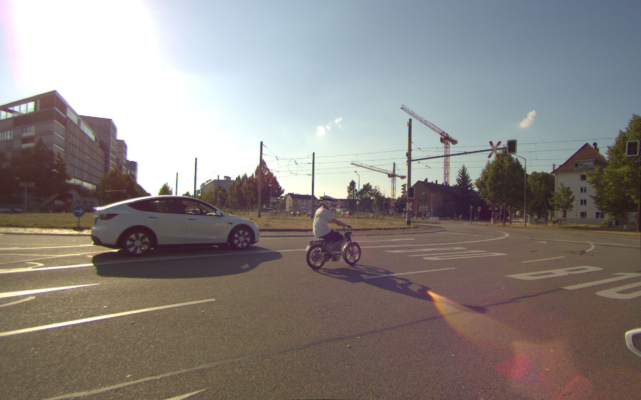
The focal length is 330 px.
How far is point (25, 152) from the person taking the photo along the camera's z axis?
55.0 m

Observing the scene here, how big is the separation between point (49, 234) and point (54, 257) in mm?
6468

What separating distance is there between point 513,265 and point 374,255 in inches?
146

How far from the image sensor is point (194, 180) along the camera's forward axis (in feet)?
166

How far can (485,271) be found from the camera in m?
7.91

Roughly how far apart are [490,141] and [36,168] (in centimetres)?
6719

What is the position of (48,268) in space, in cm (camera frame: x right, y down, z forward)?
(-570, 132, 684)

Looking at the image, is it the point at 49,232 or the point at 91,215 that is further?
the point at 49,232

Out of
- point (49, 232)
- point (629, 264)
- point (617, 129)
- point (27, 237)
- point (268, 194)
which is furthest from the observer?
point (268, 194)

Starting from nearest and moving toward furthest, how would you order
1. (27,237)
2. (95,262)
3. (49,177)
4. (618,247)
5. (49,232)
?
(95,262), (27,237), (49,232), (618,247), (49,177)

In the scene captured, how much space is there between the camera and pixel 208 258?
853cm

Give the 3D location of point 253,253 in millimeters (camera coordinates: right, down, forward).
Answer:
(-2028, 1448, 9669)

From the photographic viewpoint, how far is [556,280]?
7033mm

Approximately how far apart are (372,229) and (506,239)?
22.9 ft

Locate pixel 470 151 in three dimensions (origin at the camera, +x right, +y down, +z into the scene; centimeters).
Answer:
(1142, -380, 2544)

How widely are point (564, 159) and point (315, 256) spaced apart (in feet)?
302

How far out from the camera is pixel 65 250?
364 inches

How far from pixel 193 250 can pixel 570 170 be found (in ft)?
296

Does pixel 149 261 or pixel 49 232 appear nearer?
pixel 149 261

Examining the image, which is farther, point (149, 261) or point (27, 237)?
point (27, 237)

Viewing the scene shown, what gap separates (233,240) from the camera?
10364mm

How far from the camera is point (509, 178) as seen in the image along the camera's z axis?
50.0 metres

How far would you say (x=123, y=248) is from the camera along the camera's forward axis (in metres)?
8.69
